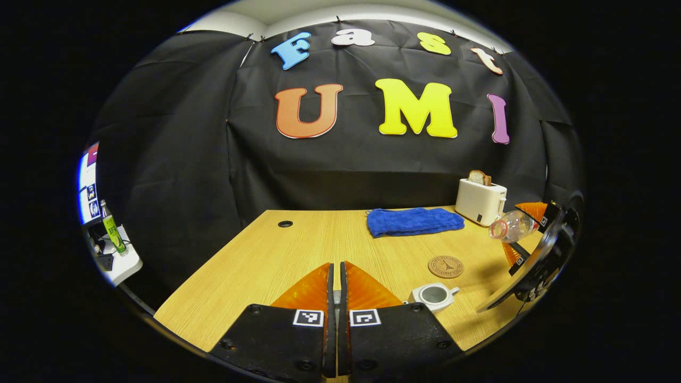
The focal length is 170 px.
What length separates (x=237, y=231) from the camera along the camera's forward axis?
71.5 centimetres

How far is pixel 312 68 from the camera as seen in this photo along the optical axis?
0.60 meters

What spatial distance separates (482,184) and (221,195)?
1.08 m

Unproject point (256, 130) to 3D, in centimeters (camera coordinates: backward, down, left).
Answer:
(-64.6, -32.6, 37.1)

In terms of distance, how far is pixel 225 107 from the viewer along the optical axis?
23.30 inches

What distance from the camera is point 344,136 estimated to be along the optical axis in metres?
0.63

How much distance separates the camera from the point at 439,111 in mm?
531

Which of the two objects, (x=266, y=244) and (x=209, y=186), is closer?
(x=266, y=244)

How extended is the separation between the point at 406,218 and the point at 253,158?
0.69 metres

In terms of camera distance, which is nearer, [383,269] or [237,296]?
[237,296]

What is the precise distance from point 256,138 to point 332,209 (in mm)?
492

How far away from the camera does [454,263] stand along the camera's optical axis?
30.0 centimetres

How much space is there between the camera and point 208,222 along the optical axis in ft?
1.91

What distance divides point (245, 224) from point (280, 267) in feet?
1.77

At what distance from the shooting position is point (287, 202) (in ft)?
2.39

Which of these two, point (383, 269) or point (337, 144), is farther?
point (337, 144)

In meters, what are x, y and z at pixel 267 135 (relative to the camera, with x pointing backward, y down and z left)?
(-0.652, -0.294, 0.313)

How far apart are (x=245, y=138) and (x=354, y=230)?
0.65 metres

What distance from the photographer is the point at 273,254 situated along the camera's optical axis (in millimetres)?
372

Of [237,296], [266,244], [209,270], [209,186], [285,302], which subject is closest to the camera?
[285,302]

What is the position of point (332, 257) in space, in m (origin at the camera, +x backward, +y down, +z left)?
(-0.376, 0.166, 0.017)

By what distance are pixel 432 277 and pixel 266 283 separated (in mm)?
331

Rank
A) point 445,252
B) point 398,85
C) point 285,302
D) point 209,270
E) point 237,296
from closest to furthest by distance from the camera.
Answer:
point 285,302 → point 237,296 → point 209,270 → point 445,252 → point 398,85
